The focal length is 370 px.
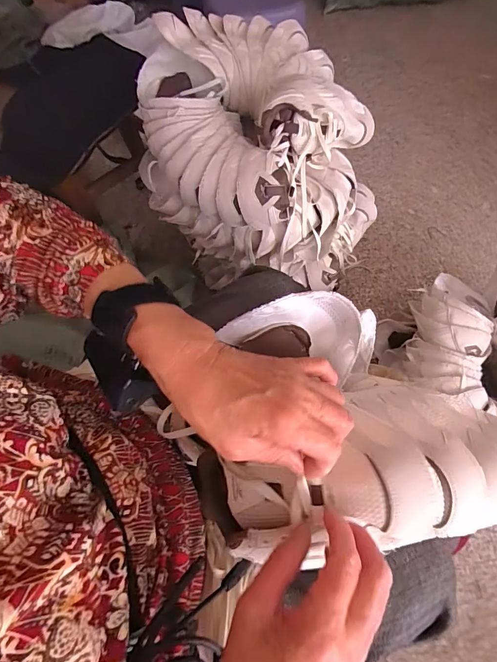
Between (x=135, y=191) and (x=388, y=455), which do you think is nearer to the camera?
(x=388, y=455)

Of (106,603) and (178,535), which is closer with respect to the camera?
(106,603)

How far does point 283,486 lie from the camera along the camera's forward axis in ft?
1.01

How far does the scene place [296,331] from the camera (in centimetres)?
41.4

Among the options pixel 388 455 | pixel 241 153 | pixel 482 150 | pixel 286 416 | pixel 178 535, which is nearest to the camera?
pixel 286 416

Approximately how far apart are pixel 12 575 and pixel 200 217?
56.6cm

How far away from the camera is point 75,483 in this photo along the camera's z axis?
304 millimetres

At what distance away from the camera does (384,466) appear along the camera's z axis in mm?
264

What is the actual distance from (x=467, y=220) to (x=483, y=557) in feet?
2.90

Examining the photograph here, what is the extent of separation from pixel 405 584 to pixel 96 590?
10.33 inches

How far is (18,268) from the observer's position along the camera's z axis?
0.29m

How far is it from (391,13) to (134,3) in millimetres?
1123

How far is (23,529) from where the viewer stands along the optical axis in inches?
9.78

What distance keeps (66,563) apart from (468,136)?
1.56 meters

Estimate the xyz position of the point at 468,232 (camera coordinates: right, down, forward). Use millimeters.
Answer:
(678, -306, 1028)

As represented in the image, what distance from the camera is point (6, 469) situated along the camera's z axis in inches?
9.55

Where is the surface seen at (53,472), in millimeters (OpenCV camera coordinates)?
(-131, 95, 279)

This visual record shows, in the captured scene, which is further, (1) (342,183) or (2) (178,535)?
(1) (342,183)

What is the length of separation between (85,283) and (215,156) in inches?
15.36

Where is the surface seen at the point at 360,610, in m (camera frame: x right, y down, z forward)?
(0.069, 0.164, 0.226)

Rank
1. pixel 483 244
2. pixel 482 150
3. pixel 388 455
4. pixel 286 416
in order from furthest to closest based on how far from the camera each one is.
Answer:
pixel 482 150 > pixel 483 244 > pixel 388 455 > pixel 286 416

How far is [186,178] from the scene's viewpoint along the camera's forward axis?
59.5cm

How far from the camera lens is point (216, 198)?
0.59 metres
